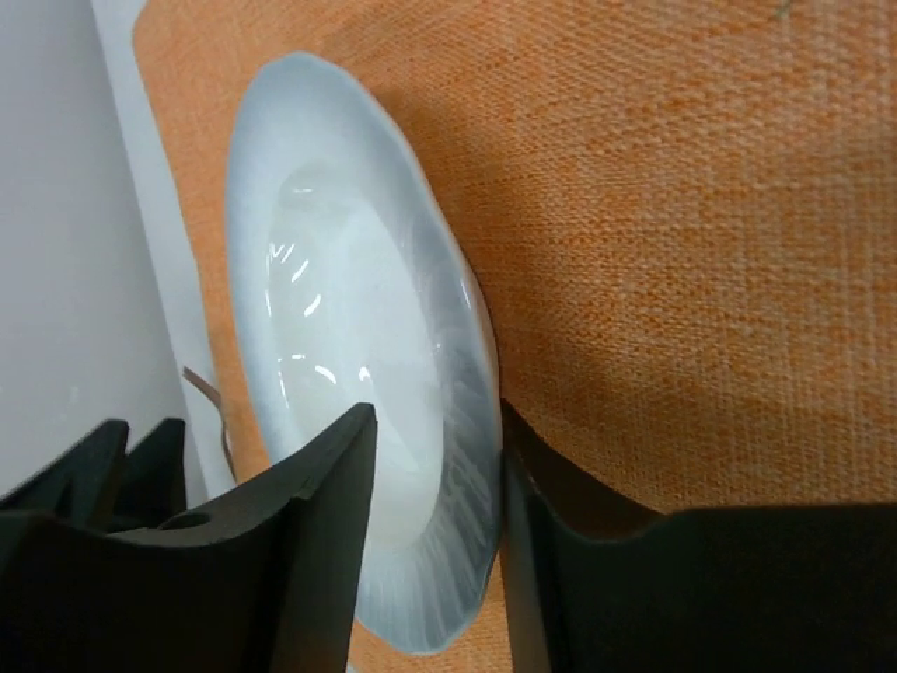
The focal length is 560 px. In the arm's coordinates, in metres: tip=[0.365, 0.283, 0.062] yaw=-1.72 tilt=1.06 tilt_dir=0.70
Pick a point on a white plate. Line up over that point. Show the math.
White plate: pixel (359, 307)
Spot straight below the gripper: (499, 392)
Error right in the picture ≈ -0.060 m
Error up in the picture ≈ 0.018 m
Picture right, in the arm's axes = (cos(yaw), sin(yaw)) = (cos(-1.72), sin(-1.72)) = (-0.149, -0.989)
Picture up, in the arm's axes = (-sin(yaw), cos(yaw)) = (0.989, -0.149)
Move = error right × picture right + error up × picture up = -0.060 × (-0.149, -0.989) + 0.018 × (0.989, -0.149) = (0.027, 0.057) m
Target = tip + move = (0.365, 0.283) + (0.027, 0.057) = (0.392, 0.340) m
Length of the move = √(0.027² + 0.057²) = 0.063 m
Lined up before moving (within 0.02 m)? 0.063 ≥ 0.02, so no
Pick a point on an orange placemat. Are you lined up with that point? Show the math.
Orange placemat: pixel (665, 175)
Spot straight below the gripper: (499, 392)
Error right in the picture ≈ 0.051 m
Error up in the picture ≈ 0.059 m
Picture right, in the arm's axes = (cos(yaw), sin(yaw)) = (cos(-1.72), sin(-1.72)) = (-0.149, -0.989)
Picture up, in the arm's axes = (-sin(yaw), cos(yaw)) = (0.989, -0.149)
Move = error right × picture right + error up × picture up = 0.051 × (-0.149, -0.989) + 0.059 × (0.989, -0.149) = (0.051, -0.059) m
Target = tip + move = (0.365, 0.283) + (0.051, -0.059) = (0.416, 0.224) m
Length of the move = √(0.051² + (-0.059)²) = 0.078 m
Lined up (within 0.02 m)? 0.078 ≥ 0.02, so no
